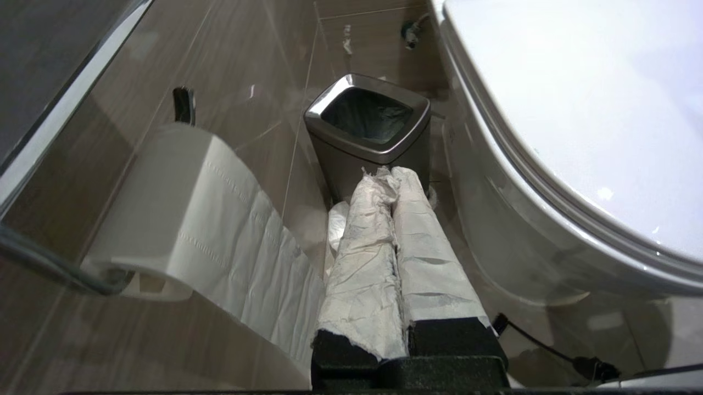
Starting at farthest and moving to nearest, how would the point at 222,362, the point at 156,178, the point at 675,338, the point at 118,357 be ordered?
the point at 675,338 > the point at 222,362 > the point at 118,357 > the point at 156,178

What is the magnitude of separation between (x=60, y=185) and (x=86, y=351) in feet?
0.375

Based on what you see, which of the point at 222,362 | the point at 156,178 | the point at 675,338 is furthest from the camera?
the point at 675,338

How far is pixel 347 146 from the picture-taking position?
656 mm

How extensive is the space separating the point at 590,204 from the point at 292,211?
0.466 metres

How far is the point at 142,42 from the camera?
0.297m

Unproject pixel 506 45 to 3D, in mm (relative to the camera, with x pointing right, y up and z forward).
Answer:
(210, 215, 481)

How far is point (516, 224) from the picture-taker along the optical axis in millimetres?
502

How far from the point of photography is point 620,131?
0.375 metres

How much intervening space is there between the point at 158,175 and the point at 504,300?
70.0 cm

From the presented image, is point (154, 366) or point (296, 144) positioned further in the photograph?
point (296, 144)

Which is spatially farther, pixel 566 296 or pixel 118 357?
pixel 566 296

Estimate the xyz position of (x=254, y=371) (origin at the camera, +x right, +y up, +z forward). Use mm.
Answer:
(-134, -230, 486)

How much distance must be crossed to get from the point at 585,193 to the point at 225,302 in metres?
0.340

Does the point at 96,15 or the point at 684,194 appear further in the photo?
the point at 684,194

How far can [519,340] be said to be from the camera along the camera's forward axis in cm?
68.0

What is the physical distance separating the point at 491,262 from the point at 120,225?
66.6cm

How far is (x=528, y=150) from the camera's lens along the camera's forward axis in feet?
1.264

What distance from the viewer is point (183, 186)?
220mm

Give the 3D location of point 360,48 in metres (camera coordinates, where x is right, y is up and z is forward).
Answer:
(0.022, 0.454, 1.034)

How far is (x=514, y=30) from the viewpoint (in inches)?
19.48

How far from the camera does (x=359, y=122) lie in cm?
79.9

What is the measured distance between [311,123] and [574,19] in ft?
1.483
